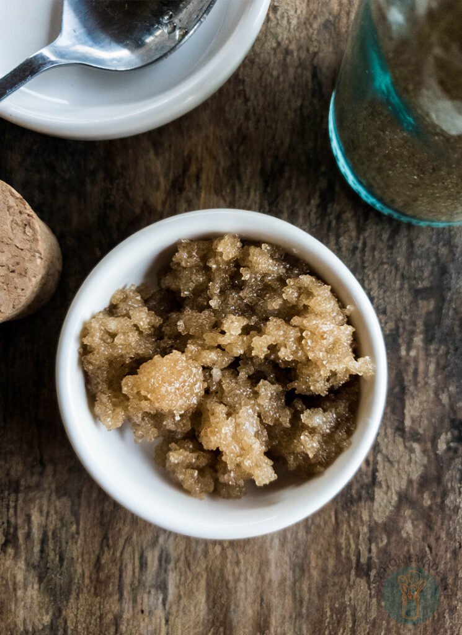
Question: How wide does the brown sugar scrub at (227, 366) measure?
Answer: 65 mm

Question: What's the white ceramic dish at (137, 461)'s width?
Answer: 75 mm

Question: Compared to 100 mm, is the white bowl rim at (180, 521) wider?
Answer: No

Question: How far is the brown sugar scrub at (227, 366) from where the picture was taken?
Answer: 202 mm

